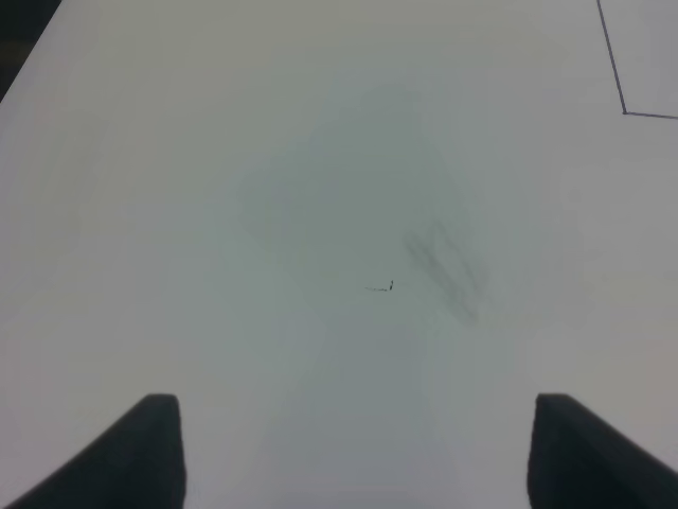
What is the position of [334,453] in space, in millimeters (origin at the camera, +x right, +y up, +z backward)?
(-2, -113, -362)

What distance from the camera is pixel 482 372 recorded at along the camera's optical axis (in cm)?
38.8

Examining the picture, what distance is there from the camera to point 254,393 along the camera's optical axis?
381 millimetres

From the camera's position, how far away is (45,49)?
1.798 feet

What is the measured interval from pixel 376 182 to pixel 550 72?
0.610ft

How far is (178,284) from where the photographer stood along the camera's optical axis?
1.382 feet

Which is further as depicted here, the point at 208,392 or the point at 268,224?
the point at 268,224

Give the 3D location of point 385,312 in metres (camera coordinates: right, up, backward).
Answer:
(0.030, -0.039, -0.410)

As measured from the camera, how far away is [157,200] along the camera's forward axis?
45.9cm

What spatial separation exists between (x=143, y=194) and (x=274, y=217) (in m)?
0.097

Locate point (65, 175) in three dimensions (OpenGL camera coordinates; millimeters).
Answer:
(-198, 55, -472)

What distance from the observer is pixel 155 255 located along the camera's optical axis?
1.424ft

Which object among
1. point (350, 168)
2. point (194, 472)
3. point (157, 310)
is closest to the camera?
point (194, 472)

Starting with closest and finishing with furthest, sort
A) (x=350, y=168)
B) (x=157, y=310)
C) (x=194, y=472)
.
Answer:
(x=194, y=472) < (x=157, y=310) < (x=350, y=168)

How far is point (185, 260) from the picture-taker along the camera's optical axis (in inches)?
17.01

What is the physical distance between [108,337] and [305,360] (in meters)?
0.123

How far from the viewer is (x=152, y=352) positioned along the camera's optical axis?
15.56 inches

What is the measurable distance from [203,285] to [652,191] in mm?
321

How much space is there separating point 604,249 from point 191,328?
0.909ft

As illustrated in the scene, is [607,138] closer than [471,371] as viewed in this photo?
No

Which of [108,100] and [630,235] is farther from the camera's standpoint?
[108,100]

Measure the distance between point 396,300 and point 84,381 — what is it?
19.6 cm

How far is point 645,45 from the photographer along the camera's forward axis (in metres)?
0.551
